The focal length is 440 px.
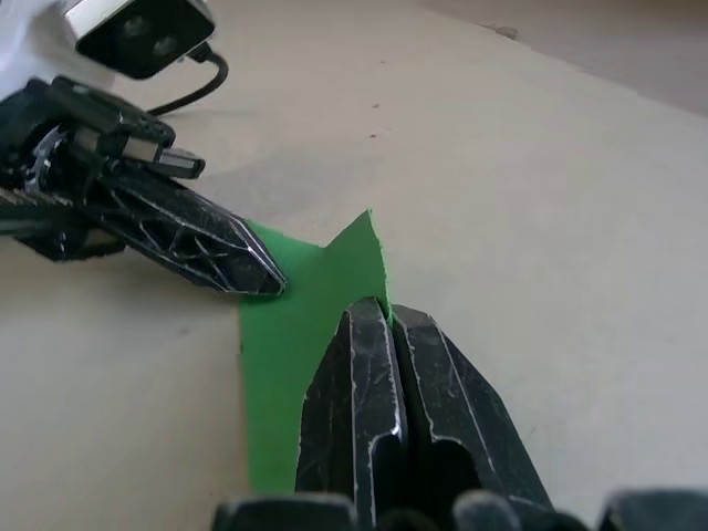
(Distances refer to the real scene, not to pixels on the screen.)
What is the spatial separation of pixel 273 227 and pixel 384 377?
117 millimetres

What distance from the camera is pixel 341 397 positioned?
6.3 cm

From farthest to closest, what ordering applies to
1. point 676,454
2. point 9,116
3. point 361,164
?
point 361,164, point 9,116, point 676,454

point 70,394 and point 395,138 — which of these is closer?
point 70,394

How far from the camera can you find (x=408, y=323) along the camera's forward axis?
81 mm

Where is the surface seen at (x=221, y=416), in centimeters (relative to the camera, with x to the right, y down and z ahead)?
(-3.8, 4.4, 12.4)

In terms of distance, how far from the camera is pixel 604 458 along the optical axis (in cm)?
10.1

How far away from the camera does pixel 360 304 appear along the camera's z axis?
0.293 feet

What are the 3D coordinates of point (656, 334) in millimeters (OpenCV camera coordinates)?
(89, 21, 126)

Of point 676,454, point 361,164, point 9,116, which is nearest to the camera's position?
point 676,454

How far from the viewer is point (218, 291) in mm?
160

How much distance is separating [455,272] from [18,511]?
0.461 ft

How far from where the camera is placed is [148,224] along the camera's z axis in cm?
14.2

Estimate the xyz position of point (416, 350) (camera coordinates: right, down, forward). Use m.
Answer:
(0.010, 0.014, 0.073)

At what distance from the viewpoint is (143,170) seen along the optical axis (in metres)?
0.149

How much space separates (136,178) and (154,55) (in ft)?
0.141

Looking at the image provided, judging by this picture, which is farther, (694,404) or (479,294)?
(479,294)

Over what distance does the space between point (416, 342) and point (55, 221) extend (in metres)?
0.133

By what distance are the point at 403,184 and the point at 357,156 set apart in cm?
3.2

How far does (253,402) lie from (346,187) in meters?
0.102

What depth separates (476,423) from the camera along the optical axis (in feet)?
0.198

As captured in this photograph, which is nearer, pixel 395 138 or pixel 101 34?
pixel 101 34

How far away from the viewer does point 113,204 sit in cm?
14.2
